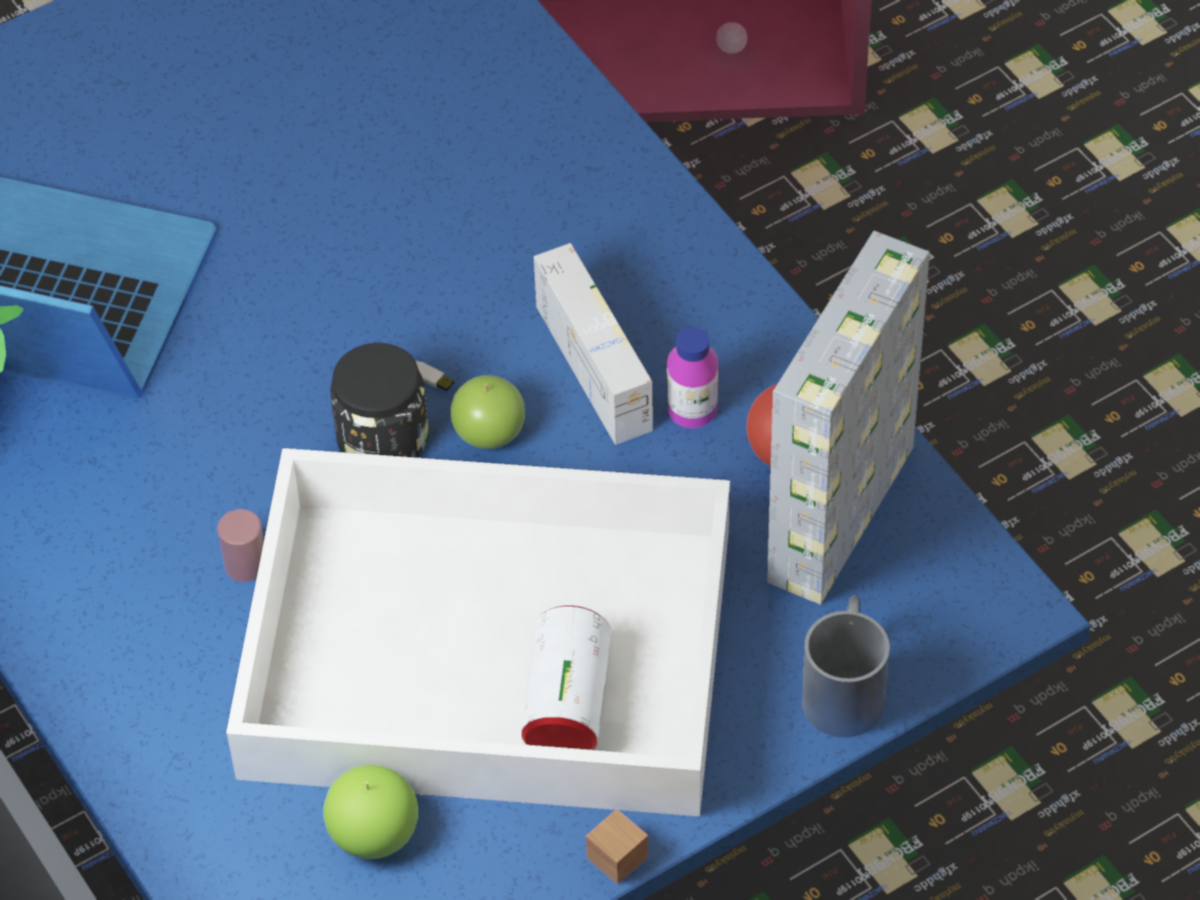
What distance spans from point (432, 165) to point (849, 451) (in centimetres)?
64.0

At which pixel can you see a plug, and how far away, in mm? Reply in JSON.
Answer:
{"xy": [434, 376], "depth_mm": 3284}

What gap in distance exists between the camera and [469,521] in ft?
10.465

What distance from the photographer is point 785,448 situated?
9.762ft

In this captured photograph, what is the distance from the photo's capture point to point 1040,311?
14.056ft

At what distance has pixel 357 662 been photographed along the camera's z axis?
310.1cm

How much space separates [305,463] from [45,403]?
0.292 meters

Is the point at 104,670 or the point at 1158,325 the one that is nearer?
the point at 104,670

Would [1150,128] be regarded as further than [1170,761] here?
Yes

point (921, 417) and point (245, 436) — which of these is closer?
point (245, 436)

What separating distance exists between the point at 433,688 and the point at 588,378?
34.7 cm

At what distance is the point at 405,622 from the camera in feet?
10.255

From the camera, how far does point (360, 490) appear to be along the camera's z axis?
3174 millimetres

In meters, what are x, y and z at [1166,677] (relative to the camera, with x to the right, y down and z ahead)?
(0.637, 0.256, 3.966)

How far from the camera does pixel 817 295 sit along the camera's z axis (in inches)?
169.55

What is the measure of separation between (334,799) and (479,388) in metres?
0.447

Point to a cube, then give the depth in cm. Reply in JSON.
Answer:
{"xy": [617, 846], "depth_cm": 294.6}

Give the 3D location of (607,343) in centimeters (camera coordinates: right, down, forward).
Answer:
(0.7, -9.7, 321.5)

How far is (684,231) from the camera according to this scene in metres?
3.393
